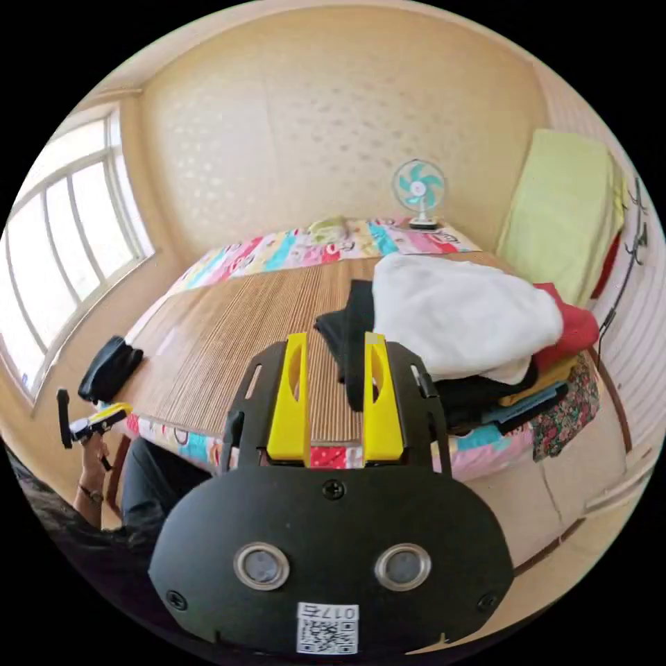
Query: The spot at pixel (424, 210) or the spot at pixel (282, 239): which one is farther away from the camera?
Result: spot at pixel (282, 239)
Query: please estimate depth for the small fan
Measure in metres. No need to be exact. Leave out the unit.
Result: 1.03
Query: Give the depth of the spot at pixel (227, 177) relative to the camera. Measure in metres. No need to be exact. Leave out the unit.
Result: 1.21
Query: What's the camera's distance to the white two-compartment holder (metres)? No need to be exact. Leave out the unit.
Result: white two-compartment holder not found
